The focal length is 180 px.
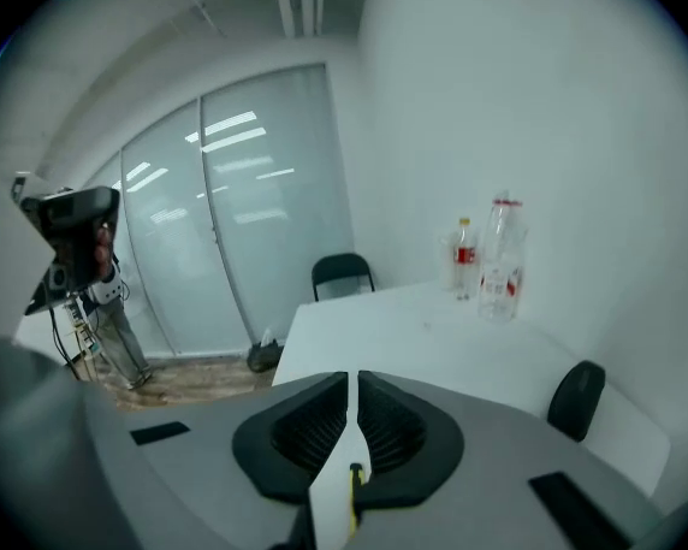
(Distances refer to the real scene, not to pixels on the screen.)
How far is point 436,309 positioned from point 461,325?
0.099 metres

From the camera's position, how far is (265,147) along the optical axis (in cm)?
120.1

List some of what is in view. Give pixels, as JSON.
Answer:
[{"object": "knife", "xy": [355, 494]}]

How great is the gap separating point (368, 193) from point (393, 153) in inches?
16.73

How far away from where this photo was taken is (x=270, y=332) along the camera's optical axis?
154.8cm

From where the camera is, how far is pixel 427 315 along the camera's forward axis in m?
0.468

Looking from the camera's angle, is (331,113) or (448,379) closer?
(448,379)

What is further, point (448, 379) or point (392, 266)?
point (392, 266)

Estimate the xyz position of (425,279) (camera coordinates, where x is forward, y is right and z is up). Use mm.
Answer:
(787, 373, -20)

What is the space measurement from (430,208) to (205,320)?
2.016 m

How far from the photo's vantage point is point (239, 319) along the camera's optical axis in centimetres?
152.0

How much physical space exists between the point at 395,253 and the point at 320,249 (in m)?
0.595

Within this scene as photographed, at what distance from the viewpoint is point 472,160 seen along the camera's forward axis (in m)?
0.393

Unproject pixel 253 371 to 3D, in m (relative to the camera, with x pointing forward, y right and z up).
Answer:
(1.359, -0.785, -0.812)

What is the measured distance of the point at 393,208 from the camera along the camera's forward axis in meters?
1.057

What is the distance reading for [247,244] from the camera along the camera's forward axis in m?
1.393

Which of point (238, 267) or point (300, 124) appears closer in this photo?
point (300, 124)

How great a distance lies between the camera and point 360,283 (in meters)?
1.523
